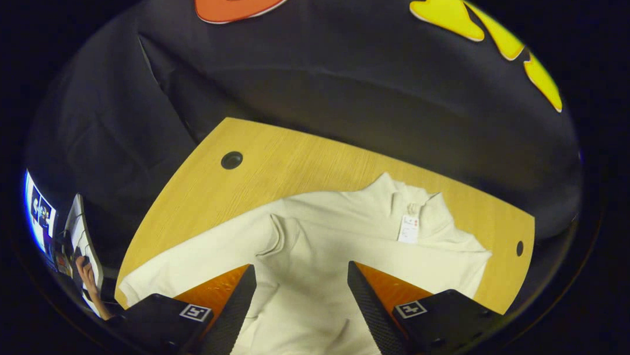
How far from the camera would you say the surface at <399, 134> is?
362mm.
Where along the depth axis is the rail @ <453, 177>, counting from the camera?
I'd need a view that shows the rail, and this one doesn't.
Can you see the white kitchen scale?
No.
Do you have the cream long-sleeved garment in sight?
Yes.
Please compute the straight-line distance between the wooden table @ <277, 166> and the surface at <410, 99>.
321mm.
